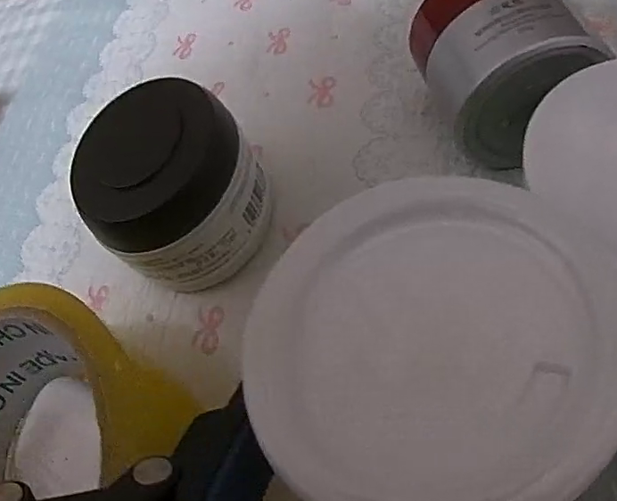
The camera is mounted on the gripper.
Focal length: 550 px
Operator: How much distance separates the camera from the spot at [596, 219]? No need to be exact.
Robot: That's 0.10 m.
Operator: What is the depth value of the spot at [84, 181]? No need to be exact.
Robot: Maybe 0.15 m.
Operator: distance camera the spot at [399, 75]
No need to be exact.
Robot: The depth is 0.18 m.
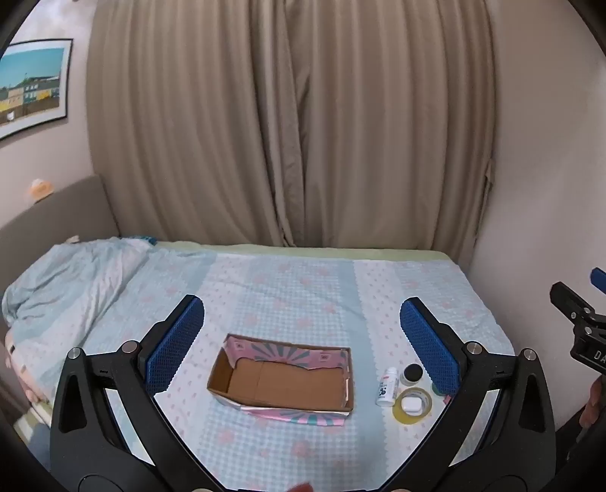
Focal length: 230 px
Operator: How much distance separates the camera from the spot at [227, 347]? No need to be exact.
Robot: That's 0.54 m.
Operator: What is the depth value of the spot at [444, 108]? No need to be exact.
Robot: Maybe 0.66 m.
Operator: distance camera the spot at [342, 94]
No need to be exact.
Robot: The depth is 0.78 m.
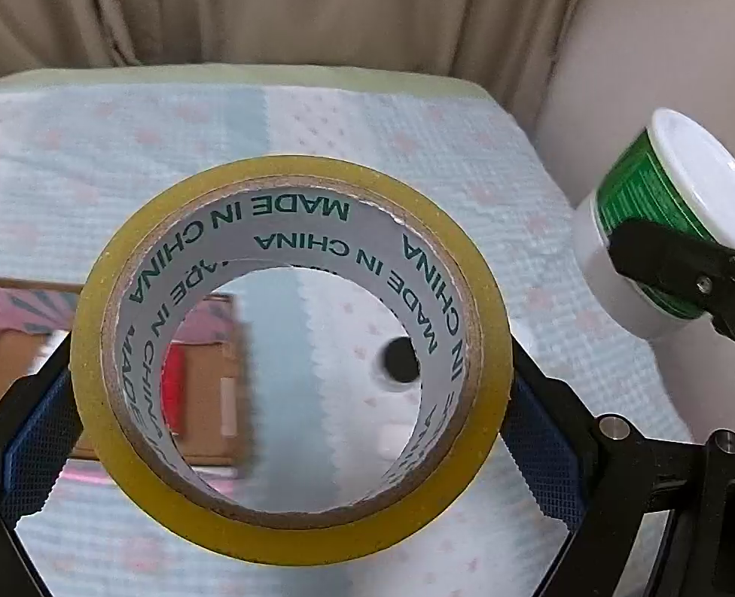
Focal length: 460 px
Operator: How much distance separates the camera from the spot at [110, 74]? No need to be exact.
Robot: That's 0.72 m.
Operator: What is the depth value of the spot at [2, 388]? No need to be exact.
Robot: Maybe 0.39 m.
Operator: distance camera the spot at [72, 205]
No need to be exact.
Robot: The depth is 0.56 m.
